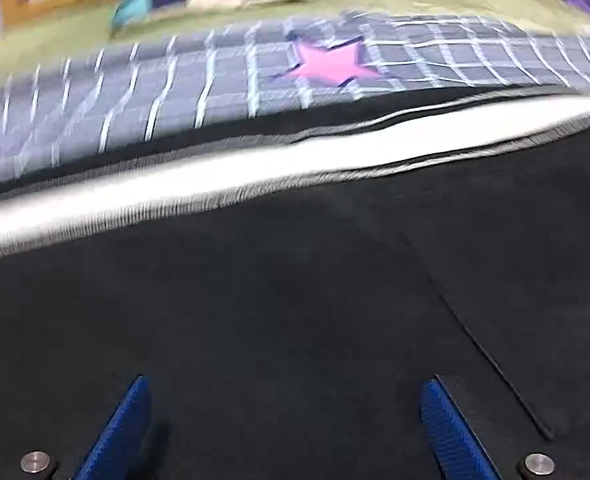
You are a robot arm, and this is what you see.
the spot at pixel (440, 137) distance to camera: 246 mm
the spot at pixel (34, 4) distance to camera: 830 mm
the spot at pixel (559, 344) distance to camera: 144 mm
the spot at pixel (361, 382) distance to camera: 140 mm
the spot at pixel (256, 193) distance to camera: 224 mm
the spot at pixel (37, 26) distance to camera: 804 mm
